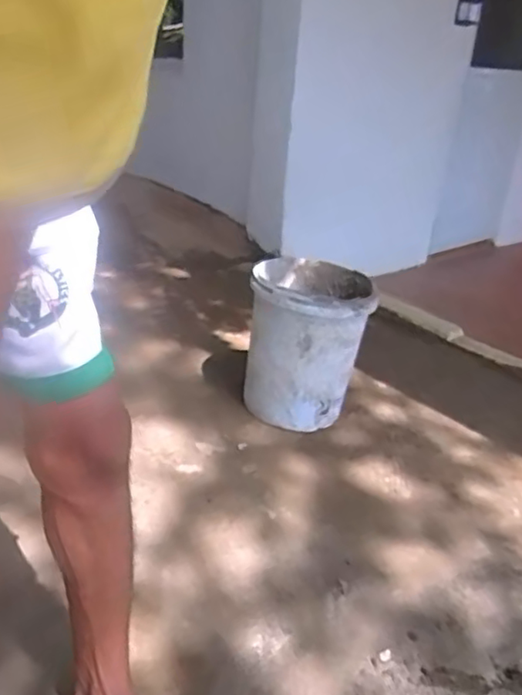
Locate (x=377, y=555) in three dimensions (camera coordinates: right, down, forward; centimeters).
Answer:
(22.2, 39.7, 115.8)

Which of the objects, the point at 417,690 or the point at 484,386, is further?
the point at 484,386

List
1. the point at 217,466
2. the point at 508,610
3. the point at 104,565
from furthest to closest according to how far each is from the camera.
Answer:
1. the point at 217,466
2. the point at 508,610
3. the point at 104,565

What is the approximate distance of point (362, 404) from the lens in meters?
1.649

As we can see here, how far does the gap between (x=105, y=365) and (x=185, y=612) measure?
59.4cm

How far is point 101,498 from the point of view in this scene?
55.0cm

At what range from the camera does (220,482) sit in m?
1.268

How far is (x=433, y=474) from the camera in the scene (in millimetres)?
1409

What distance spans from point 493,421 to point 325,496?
0.994m

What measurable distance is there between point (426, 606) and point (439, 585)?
68mm

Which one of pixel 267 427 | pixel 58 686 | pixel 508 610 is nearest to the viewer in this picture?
pixel 58 686

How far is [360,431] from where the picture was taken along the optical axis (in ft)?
5.125

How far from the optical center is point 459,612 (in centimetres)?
103.7

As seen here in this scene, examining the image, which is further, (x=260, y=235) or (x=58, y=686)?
(x=260, y=235)

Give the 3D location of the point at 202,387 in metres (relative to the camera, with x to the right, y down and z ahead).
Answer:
(-0.160, 0.108, 1.644)

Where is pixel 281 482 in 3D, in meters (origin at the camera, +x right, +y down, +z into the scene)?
(0.042, 0.288, 1.286)

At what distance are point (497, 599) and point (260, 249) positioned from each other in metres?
1.921

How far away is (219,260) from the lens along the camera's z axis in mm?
2547

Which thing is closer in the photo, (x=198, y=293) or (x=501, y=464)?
(x=501, y=464)

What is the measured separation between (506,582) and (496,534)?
136 mm

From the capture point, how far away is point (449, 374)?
7.312ft

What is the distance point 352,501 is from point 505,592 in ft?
1.107

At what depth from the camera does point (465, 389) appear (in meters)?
2.169
